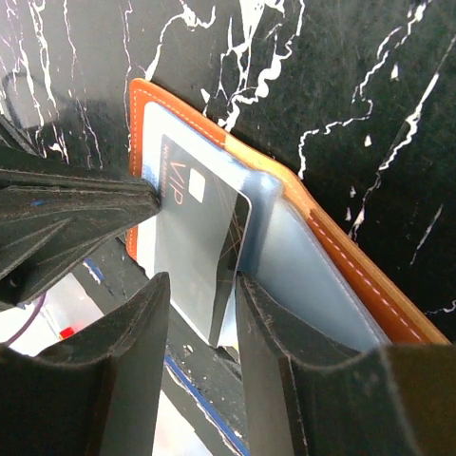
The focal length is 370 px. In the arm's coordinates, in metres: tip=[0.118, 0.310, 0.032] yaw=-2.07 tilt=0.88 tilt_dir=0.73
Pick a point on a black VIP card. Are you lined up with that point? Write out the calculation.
Black VIP card: at (203, 216)
Going straight down, the gripper lands at: (216, 273)
Offset right in the image: about -0.009 m
Offset up in the image: about 0.023 m
Image right, in the arm's axes = (cos(yaw), sin(yaw)) = (cos(-2.07), sin(-2.07)) = (-0.479, -0.878)
Image up, in the arm's axes = (-sin(yaw), cos(yaw)) = (0.878, -0.479)
Move = offset right * image right + offset up * image up = -0.009 * (-0.479, -0.878) + 0.023 * (0.878, -0.479) = (0.025, -0.003) m
Goal = tip + move = (0.118, 0.310) + (0.025, -0.003) = (0.143, 0.307) m
Length of the move = sqrt(0.025^2 + (-0.003)^2) = 0.025 m
Lined up (within 0.02 m)? 0.025 >= 0.02, so no
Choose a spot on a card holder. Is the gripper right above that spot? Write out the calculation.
Card holder: at (402, 322)
Going straight down, the gripper lands at: (216, 273)
Offset right in the image: about 0.069 m
Offset up in the image: about 0.026 m (measured in the arm's xy plane; from this camera angle, the point appears below the landing spot)
Image right, in the arm's axes = (cos(yaw), sin(yaw)) = (cos(-2.07), sin(-2.07)) = (-0.479, -0.878)
Image up, in the arm's axes = (-sin(yaw), cos(yaw)) = (0.878, -0.479)
Move = offset right * image right + offset up * image up = 0.069 * (-0.479, -0.878) + 0.026 * (0.878, -0.479) = (-0.010, -0.073) m
Goal = tip + move = (0.118, 0.310) + (-0.010, -0.073) = (0.108, 0.237) m
Length of the move = sqrt((-0.010)^2 + (-0.073)^2) = 0.074 m
Lined up (within 0.02 m)? 0.074 >= 0.02, so no
